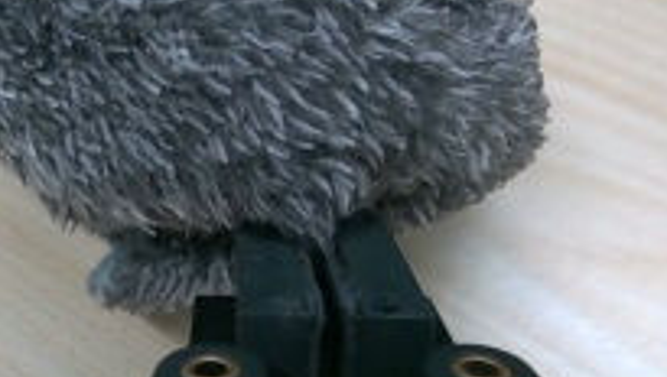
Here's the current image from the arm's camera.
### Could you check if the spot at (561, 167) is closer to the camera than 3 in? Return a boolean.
false

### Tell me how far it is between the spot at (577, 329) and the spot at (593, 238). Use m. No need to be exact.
About 0.02 m, straight-line.

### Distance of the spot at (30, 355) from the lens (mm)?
I'd estimate 137 mm.

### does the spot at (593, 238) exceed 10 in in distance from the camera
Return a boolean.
false

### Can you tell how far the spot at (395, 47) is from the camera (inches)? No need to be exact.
It's roughly 3 in from the lens.

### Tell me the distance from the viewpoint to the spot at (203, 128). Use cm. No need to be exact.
8 cm or so.

